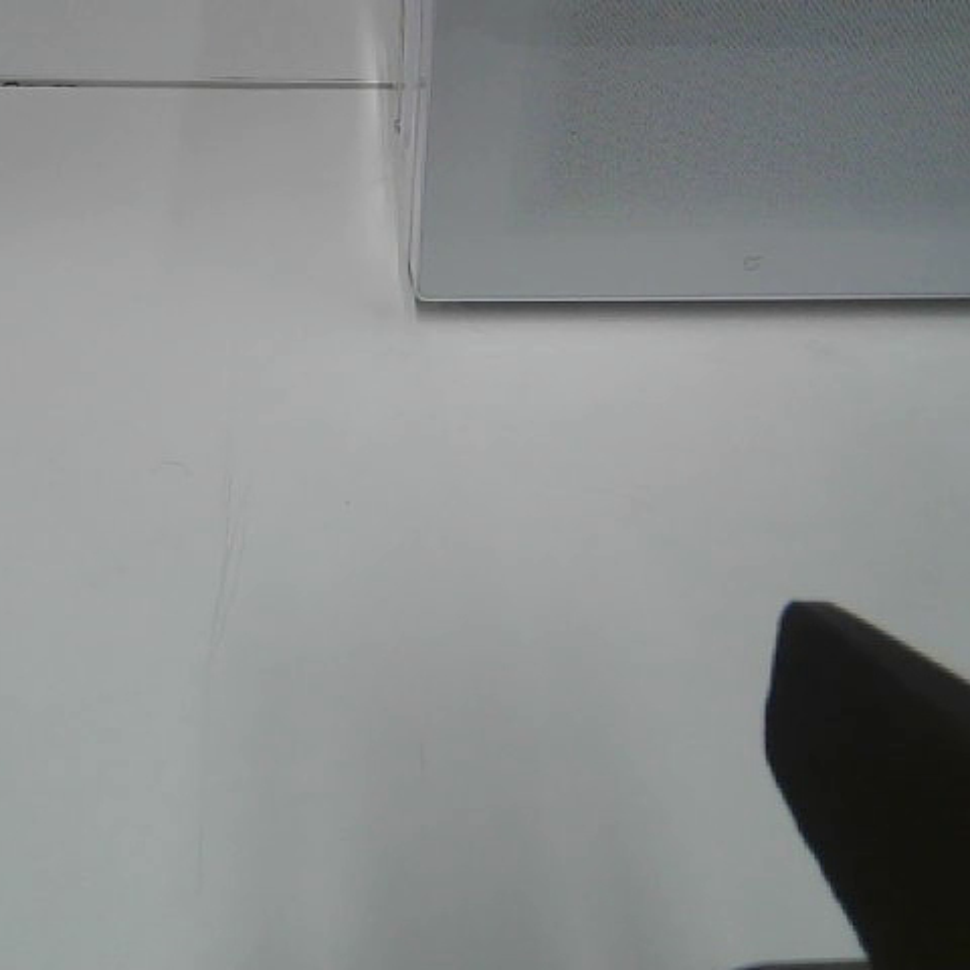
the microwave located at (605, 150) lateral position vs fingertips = right: 11.1 centimetres
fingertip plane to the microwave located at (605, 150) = 39.1 centimetres
